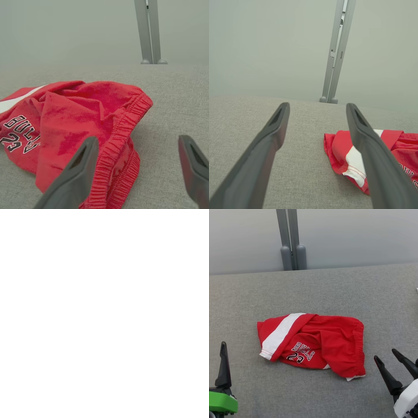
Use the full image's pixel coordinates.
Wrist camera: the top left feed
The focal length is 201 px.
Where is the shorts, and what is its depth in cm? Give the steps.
Location: (73, 114)
Opposite edges: (35, 174), (111, 81)
Apparent size = √((111 - 35)² + (174 - 81)²) = 120 px
Actual size ≈ 12.8 cm
Depth = focal length × actual size / apparent size = 201 × 12.8 / 120 = 21.4 cm
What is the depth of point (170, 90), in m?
0.34
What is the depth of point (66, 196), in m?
0.08
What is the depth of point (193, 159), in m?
0.09
